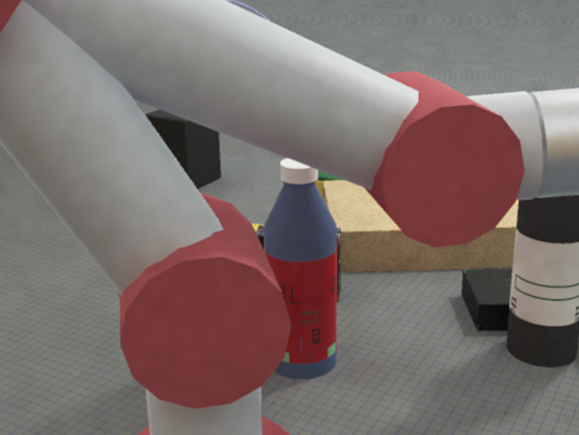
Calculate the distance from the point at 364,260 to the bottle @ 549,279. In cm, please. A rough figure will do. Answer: Approximately 24 cm
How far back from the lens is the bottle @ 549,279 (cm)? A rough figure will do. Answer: Approximately 69 cm
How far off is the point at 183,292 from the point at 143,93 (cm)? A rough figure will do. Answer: Approximately 11 cm
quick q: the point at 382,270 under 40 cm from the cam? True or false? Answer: False
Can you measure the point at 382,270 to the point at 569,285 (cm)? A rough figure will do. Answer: Approximately 24 cm
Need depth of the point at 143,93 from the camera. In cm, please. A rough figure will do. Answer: Approximately 45 cm
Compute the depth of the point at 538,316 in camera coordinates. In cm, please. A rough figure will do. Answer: Approximately 70 cm
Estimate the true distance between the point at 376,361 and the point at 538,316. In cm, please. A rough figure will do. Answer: Approximately 14 cm
